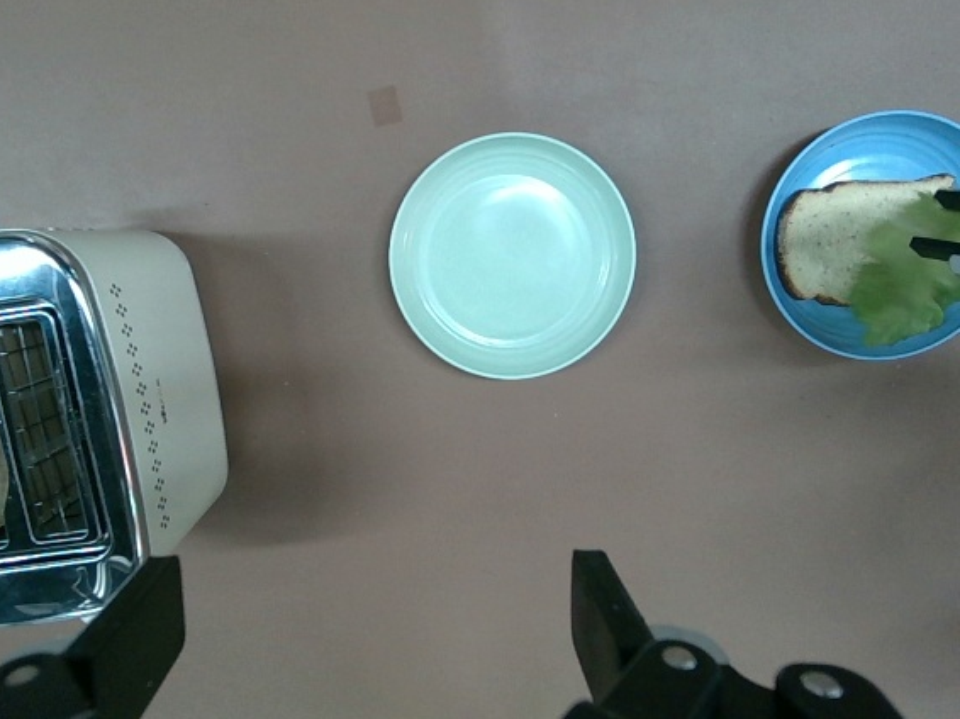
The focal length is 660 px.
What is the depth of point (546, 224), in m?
0.54
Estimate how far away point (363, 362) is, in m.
0.57
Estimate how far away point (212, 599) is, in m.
0.61
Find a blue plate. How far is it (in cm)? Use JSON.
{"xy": [882, 146], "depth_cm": 52.3}
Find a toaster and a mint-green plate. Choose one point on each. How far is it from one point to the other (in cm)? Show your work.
Toaster: pixel (75, 328), depth ≈ 38.9 cm
Mint-green plate: pixel (513, 239), depth ≈ 54.4 cm
Gap across the image ≈ 29.0 cm
Depth gap = 54.4 - 38.9 = 15.5 cm
Total distance = sqrt(gap across the image^2 + depth gap^2) = sqrt(29.0^2 + 15.5^2) = 32.9 cm
